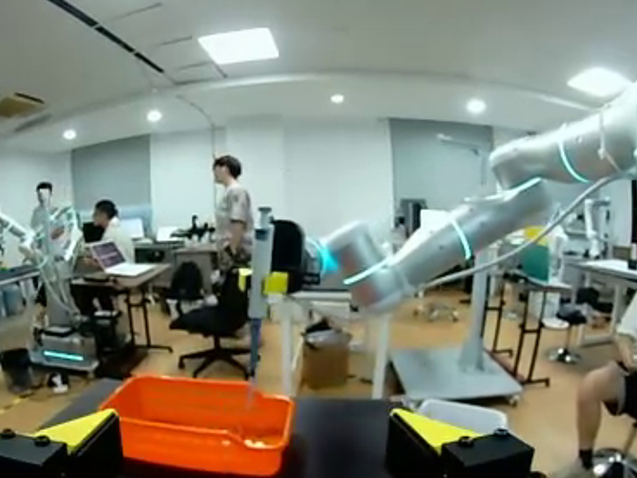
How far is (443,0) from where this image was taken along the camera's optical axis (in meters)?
2.115

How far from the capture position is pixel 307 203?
5340 mm

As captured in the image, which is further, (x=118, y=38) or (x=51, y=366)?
(x=118, y=38)

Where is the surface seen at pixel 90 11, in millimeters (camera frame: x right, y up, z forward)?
(-1413, 1618, 1781)

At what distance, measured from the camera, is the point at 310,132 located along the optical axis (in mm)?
5278

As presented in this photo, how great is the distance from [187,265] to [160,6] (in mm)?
2697

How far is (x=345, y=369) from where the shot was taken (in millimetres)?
2350

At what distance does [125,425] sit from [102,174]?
6.088 meters

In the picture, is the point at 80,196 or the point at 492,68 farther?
the point at 80,196

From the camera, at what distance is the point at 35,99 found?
2925 millimetres

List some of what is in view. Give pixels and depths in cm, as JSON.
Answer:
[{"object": "orange bin", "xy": [199, 445], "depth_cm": 43.0}]

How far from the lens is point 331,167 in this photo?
5.324m

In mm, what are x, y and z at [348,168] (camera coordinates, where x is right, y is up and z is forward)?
(460, 1025, 5331)

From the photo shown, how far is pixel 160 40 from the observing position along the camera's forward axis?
2.516 meters

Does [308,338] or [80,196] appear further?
[80,196]

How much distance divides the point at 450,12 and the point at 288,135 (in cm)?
334.1

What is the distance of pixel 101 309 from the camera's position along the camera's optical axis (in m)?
3.038

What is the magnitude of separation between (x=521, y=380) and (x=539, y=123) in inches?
166.05
